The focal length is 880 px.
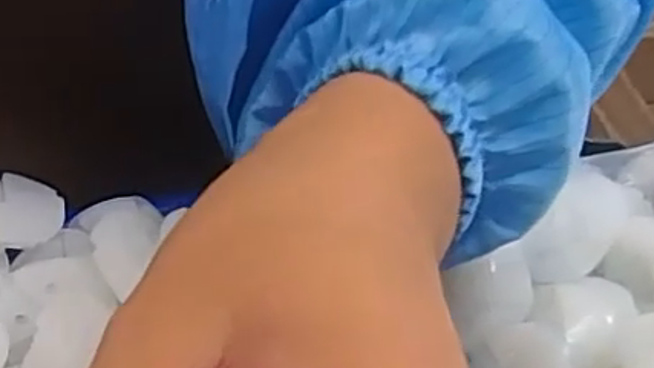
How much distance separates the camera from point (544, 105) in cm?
24.4

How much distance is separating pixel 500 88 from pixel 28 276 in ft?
0.48

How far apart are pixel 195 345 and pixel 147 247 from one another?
0.12 meters

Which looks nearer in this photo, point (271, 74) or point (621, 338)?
point (271, 74)

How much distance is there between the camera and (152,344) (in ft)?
0.52

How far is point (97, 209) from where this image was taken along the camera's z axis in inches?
11.20

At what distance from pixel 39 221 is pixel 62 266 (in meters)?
0.02

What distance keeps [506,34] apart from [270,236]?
98mm

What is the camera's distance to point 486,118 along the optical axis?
0.792ft

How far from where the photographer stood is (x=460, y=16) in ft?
0.78

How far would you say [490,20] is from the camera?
23.5 centimetres

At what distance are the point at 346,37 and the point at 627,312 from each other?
128mm

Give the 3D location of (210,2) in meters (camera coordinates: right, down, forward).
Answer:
(-0.032, -0.050, 0.241)

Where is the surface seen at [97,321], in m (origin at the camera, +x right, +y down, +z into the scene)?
(-0.068, 0.041, 0.252)

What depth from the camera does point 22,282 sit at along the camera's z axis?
0.834 feet

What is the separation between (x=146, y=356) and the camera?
15.6cm

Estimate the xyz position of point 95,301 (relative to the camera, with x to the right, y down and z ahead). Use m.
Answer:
(-0.069, 0.035, 0.254)

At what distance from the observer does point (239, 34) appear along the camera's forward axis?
243 mm

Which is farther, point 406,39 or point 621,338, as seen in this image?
point 621,338

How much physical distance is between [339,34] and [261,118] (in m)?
0.03
